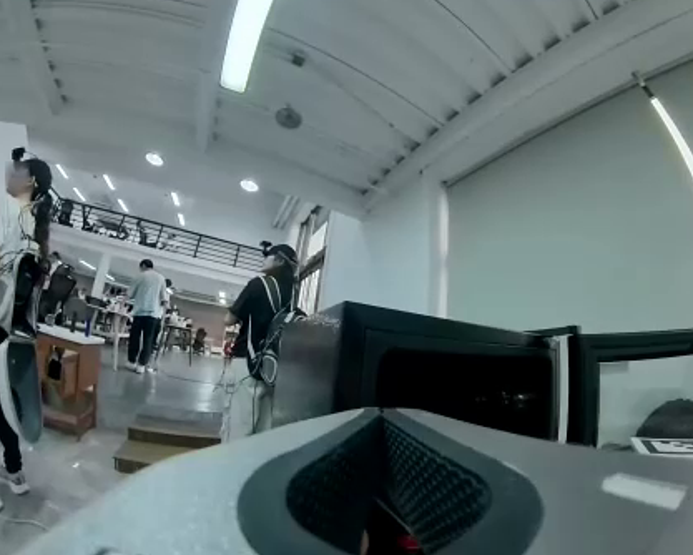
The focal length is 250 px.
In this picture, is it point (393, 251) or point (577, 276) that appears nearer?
point (577, 276)

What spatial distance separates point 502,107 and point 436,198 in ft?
3.13

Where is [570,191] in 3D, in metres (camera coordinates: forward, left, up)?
(1.155, -1.359, 0.551)

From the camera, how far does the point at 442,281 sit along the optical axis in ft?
6.36

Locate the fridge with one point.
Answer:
(456, 383)

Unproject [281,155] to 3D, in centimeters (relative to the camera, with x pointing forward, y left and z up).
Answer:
(264.7, 73.7, 136.1)

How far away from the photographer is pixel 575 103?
1076 mm

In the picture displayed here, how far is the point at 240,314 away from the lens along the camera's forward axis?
152.4 centimetres

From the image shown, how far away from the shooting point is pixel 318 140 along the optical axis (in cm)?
236.7

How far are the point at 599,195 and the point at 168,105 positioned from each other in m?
3.53

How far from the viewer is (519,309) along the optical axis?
1342 mm

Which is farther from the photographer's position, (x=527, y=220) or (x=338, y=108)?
(x=338, y=108)

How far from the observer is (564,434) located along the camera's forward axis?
26.3 cm

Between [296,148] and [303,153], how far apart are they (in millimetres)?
97

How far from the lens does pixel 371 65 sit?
153.1 cm

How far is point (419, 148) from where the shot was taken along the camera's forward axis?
7.326 ft

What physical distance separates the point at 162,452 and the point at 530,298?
2607 millimetres

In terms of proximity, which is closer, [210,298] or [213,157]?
[213,157]
